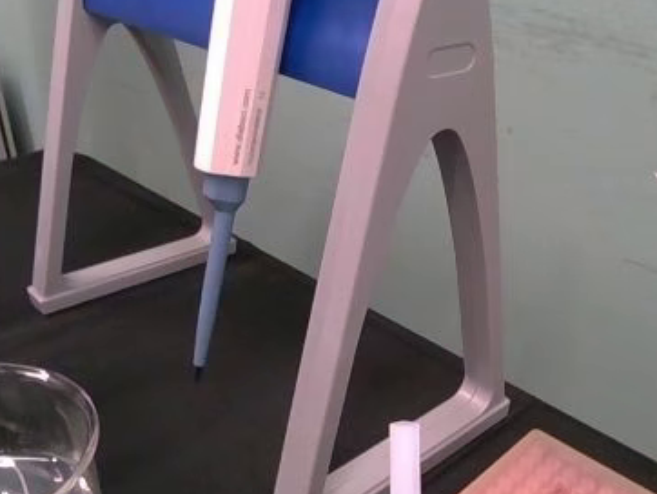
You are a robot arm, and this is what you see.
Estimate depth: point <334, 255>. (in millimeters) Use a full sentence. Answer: Point <334, 255> appears at a camera distance of 292 mm.
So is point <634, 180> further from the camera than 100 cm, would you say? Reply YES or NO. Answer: NO
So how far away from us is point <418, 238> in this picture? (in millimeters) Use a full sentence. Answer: From the viewpoint of this photo, point <418, 238> is 837 mm away.
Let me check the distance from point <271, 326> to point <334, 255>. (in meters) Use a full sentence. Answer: The Euclidean distance from point <271, 326> to point <334, 255> measures 0.224 m.
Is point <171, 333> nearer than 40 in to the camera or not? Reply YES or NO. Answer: YES
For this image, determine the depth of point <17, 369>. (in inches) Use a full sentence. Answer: Point <17, 369> is at a depth of 10.5 in.
